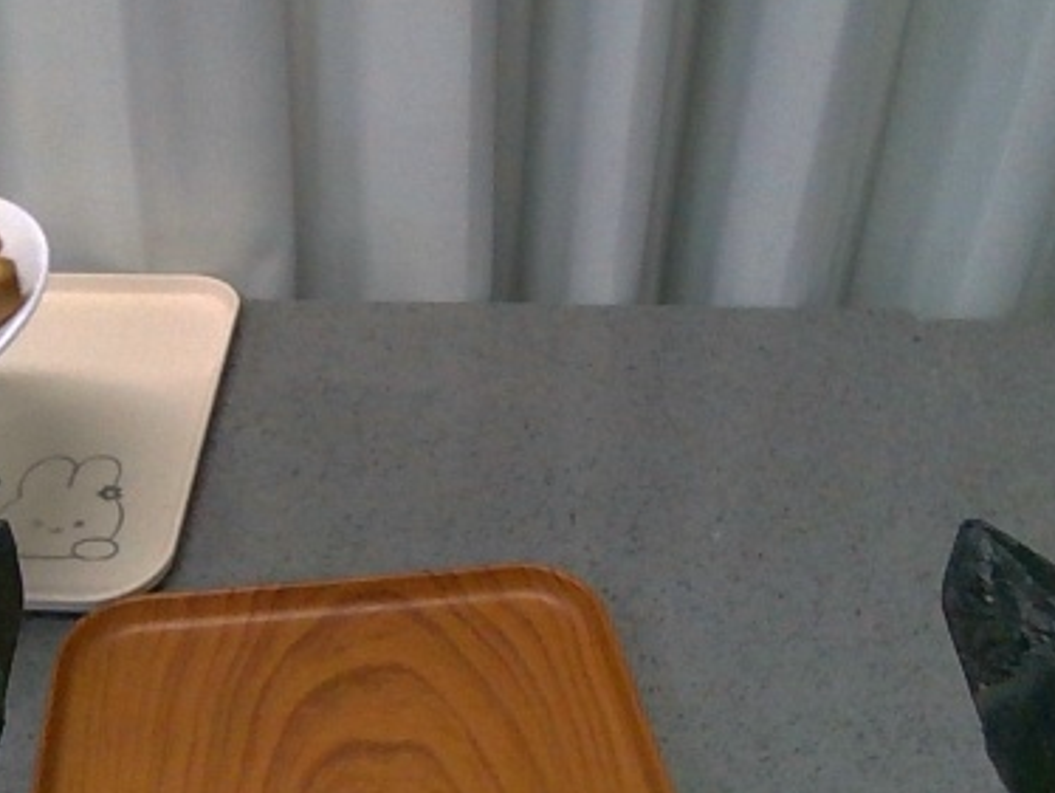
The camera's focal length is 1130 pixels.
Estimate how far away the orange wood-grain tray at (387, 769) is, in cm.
39.9
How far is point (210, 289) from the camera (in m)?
0.681
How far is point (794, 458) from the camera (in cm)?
55.4
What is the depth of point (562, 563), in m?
0.491
